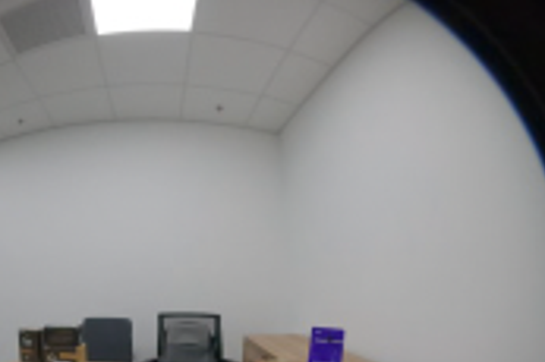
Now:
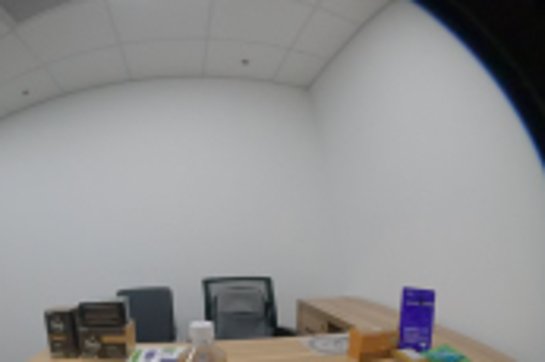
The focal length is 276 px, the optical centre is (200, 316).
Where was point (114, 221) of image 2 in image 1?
[87, 255]
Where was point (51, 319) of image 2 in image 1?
[23, 336]
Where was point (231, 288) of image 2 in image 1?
[182, 322]
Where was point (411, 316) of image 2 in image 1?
[319, 352]
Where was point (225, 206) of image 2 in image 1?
[186, 247]
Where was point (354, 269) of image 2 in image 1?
[302, 308]
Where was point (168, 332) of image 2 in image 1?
[127, 356]
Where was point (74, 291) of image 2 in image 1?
[46, 314]
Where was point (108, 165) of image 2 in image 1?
[86, 201]
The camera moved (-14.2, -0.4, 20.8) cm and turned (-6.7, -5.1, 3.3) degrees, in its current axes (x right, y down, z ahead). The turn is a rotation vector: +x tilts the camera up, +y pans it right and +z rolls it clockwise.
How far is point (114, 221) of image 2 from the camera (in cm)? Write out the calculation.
Same point in image 1: (87, 255)
Lens distortion: too large to triangulate
Estimated depth ≈ 181.0 cm
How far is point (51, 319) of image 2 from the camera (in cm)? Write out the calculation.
Same point in image 1: (23, 336)
Lens distortion: too large to triangulate
Estimated depth ≈ 71.7 cm
